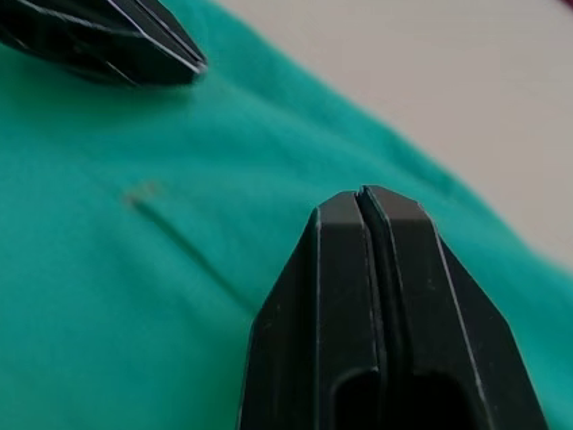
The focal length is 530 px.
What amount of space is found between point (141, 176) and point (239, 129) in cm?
3.2

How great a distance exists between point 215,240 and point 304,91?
3.15 inches

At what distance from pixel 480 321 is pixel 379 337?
0.012m

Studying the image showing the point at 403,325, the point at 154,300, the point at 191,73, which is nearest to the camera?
the point at 403,325

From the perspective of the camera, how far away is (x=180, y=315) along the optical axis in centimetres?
11.0

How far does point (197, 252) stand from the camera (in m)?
0.121

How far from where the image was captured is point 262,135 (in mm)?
155

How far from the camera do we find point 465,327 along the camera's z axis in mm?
60

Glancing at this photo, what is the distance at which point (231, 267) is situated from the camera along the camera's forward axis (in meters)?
0.118

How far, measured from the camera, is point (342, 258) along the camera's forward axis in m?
0.068

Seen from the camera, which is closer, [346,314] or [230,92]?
[346,314]

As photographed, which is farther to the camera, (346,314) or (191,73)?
(191,73)

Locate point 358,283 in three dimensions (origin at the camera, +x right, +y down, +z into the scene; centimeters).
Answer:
(0.9, 0.8, 6.5)

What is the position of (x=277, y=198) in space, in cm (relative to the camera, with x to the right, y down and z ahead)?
(-0.2, -0.4, 13.1)

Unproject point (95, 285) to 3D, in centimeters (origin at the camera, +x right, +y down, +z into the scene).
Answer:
(-4.1, 1.5, 11.7)

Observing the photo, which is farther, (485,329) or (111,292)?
(111,292)

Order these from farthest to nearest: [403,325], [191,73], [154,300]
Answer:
[191,73] → [154,300] → [403,325]

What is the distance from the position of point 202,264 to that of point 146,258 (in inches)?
0.50

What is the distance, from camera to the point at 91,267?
0.120 meters

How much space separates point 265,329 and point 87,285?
6.7 cm

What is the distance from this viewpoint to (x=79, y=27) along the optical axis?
0.499 feet

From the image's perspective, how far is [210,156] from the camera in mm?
148
